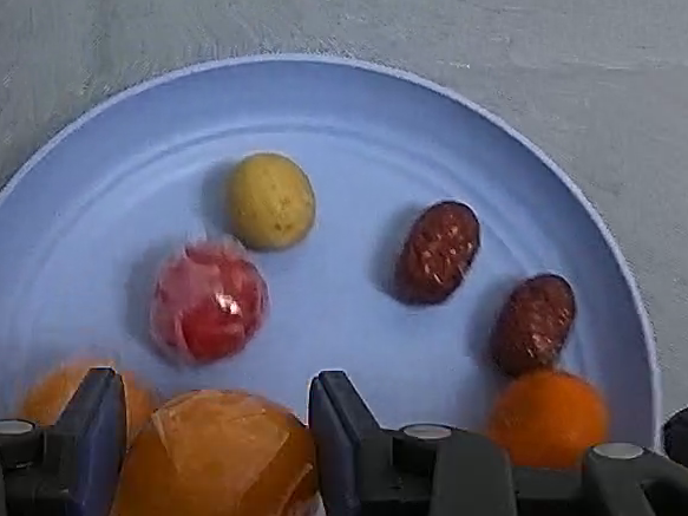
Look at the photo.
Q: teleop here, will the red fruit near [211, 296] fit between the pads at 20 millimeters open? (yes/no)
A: No.
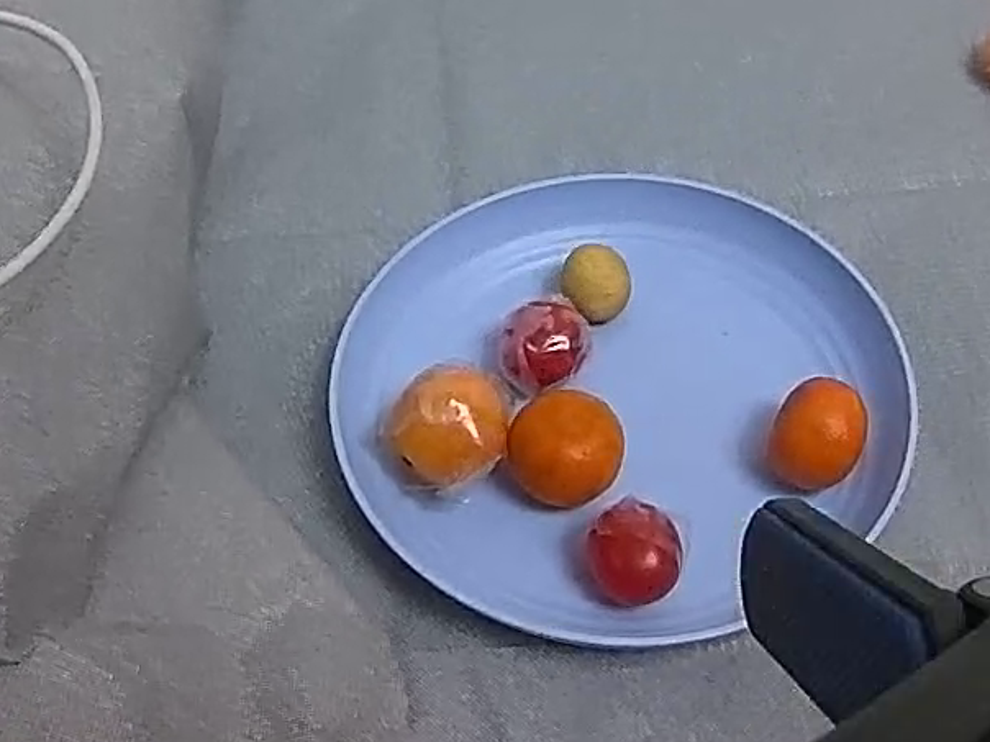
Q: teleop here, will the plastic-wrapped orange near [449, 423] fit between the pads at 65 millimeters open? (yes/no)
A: Yes.
